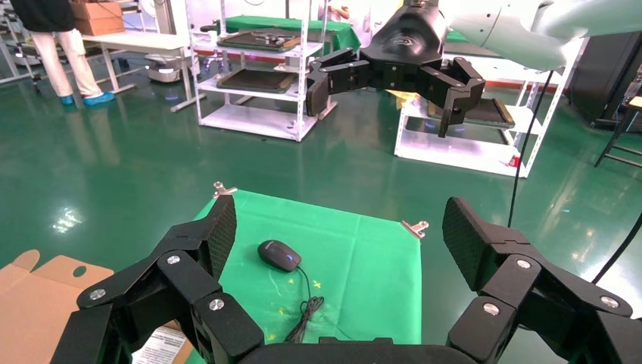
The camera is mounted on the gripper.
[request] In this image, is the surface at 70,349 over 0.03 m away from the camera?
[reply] Yep.
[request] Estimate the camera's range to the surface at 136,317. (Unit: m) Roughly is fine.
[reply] 0.10 m.
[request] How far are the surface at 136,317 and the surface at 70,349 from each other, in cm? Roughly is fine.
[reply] 2 cm.
